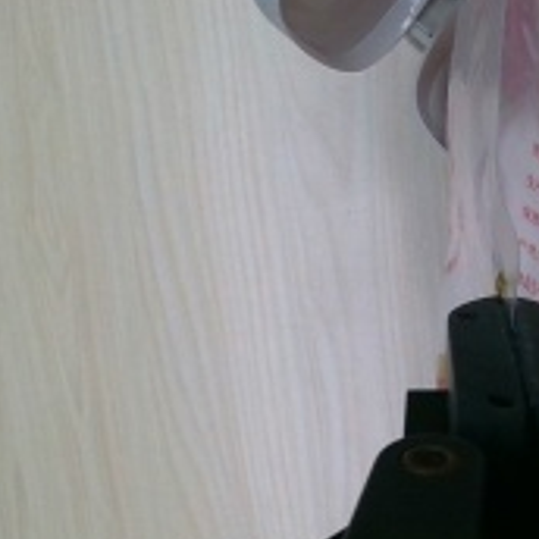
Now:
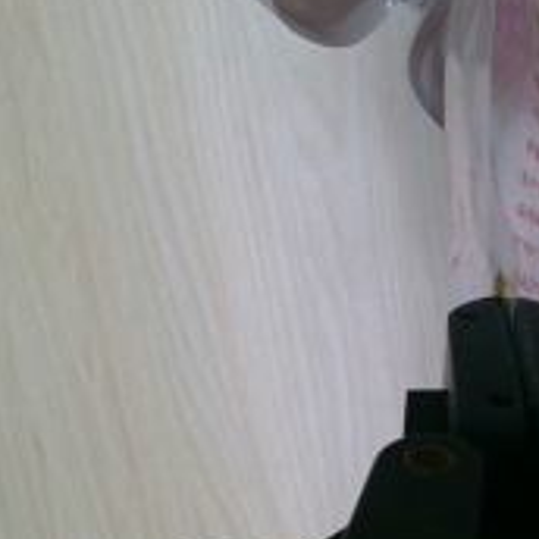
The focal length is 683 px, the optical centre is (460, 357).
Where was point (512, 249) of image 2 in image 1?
[514, 249]
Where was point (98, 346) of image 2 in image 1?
[89, 379]
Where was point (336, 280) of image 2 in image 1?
[336, 318]
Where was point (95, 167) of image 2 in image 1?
[99, 199]
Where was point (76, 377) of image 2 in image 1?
[64, 411]
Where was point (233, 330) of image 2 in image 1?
[228, 367]
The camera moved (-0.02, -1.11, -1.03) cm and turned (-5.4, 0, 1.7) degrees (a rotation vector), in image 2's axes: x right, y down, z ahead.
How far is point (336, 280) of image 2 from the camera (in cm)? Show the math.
In image 1: (336, 318)
Lens distortion: small
With the camera's turn undone = (336, 318) rotated by (5.4, 0, -1.7) degrees = (333, 257)
Disparity in y = 257 - 280 = -23 px
Pixels from centre = 257 - 357 = -100 px
Depth = (focal length * move down - pixels from centre * move ahead) / disparity = (683 * (-1.11) - (-100) * (-1.03)) / (-23) = (-758.13 - 103) / (-23) = -861.13 / (-23) = 37.4 cm
